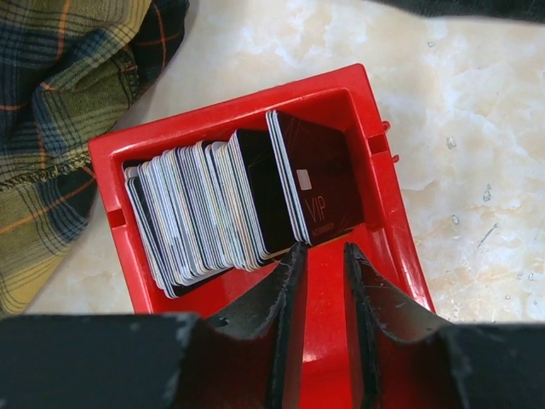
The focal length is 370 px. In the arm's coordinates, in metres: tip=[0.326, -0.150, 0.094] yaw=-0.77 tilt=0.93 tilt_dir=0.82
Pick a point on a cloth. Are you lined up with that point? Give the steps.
Cloth: at (61, 60)
Where the gripper would land if lowered straight down: (328, 244)
Gap right in the image ≈ -0.123 m
Gap up in the image ≈ 0.088 m
Image right, in the arm's axes = (cos(yaw), sin(yaw)) = (cos(-0.77), sin(-0.77)) = (0.718, -0.696)
Image up, in the arm's axes = (-sin(yaw), cos(yaw)) = (0.696, 0.718)
Move = gap right × image right + gap up × image up = -0.123 × (0.718, -0.696) + 0.088 × (0.696, 0.718) = (-0.027, 0.149) m
Goal = tip + move = (0.326, -0.150) + (-0.027, 0.149) = (0.299, -0.001) m
Distance to move = √((-0.027)² + 0.149²) = 0.151 m
Lined up (within 0.02 m)? 0.151 ≥ 0.02, so no
